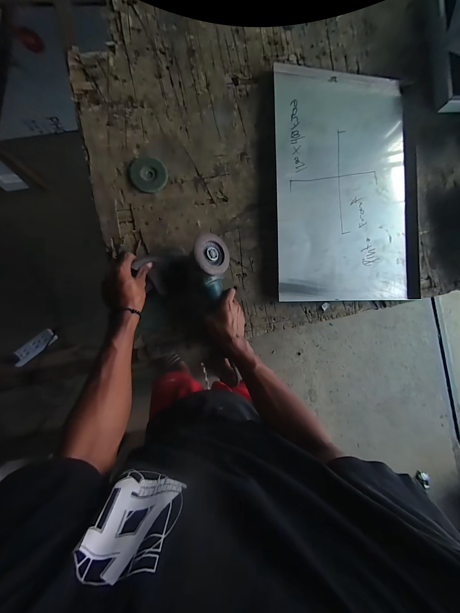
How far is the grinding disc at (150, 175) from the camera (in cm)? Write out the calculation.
Edge pixels: (128, 174), (168, 174)
Actual size ~ 10.0 cm
Apparent size = 168 - 128 = 40 px
Focal length ~ 230 px
Distance from the camera = focal length * actual size / apparent size = 230 * 10.0 / 40 = 57.5 cm
